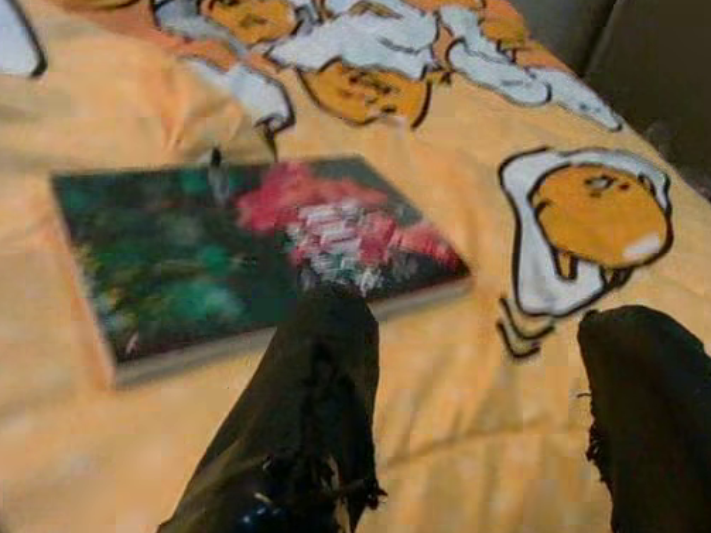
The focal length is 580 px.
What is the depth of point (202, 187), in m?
0.343
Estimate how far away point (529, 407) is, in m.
0.323
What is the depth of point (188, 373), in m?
0.251
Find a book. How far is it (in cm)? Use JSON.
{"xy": [195, 258], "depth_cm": 29.7}
